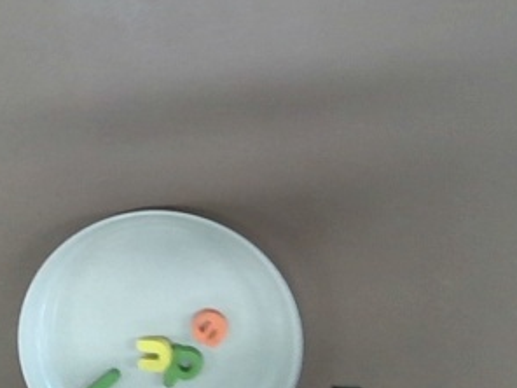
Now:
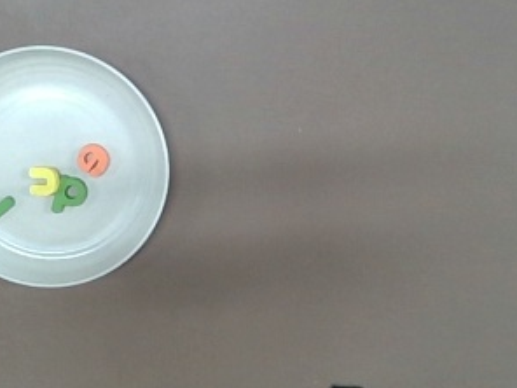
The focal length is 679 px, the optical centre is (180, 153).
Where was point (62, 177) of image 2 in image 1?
[174, 347]
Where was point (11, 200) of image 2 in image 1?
[115, 372]
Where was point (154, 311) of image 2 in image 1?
out of view
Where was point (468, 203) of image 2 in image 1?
out of view
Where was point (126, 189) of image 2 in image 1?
[248, 359]
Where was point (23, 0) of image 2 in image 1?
[123, 151]
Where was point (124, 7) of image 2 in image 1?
[241, 154]
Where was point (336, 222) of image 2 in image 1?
[492, 386]
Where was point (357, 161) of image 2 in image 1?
out of view
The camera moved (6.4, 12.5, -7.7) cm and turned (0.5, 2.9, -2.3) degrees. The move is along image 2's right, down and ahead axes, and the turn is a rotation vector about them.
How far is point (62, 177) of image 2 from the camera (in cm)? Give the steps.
Match in image 1: (174, 347)
Lens distortion: small
With the camera's turn undone = (174, 347) rotated by (-0.5, -2.9, 2.3) degrees = (132, 353)
Shift in y = 353 - 177 = 176 px
Pixels from centre = 353 - 153 = 200 px
Depth = (focal length * move down - pixels from centre * move ahead) / shift = (679 * 12.5 - 200 * (-7.7)) / 176 = (8487.5 - (-1540)) / 176 = 10027.5 / 176 = 57.0 cm
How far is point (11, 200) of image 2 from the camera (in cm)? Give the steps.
Match in image 1: (115, 372)
Lens distortion: small
With the camera's turn undone = (115, 372) rotated by (-0.5, -2.9, 2.3) degrees = (71, 377)
Shift in y = 377 - 200 = 177 px
Pixels from centre = 377 - 153 = 224 px
Depth = (focal length * move down - pixels from centre * move ahead) / shift = (679 * 12.5 - 224 * (-7.7)) / 177 = (8487.5 - (-1724.8)) / 177 = 10212.3 / 177 = 57.7 cm
